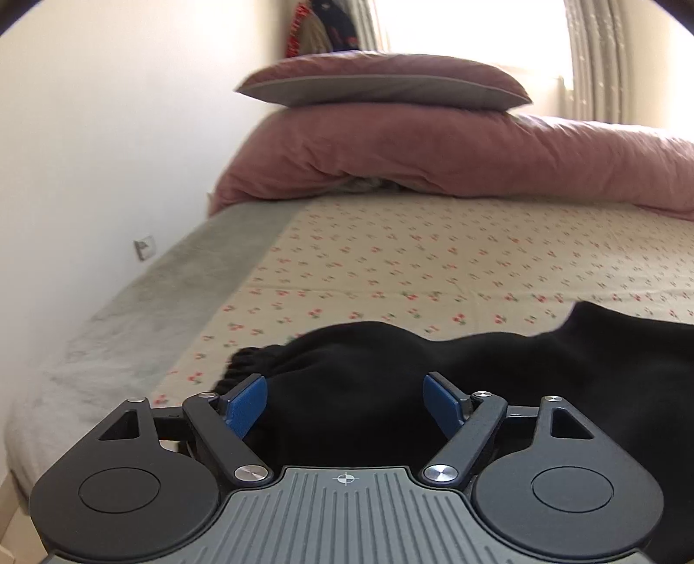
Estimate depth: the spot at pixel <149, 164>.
1029 mm
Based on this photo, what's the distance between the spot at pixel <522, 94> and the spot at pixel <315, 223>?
522 mm
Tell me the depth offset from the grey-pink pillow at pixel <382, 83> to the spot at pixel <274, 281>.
-168 mm
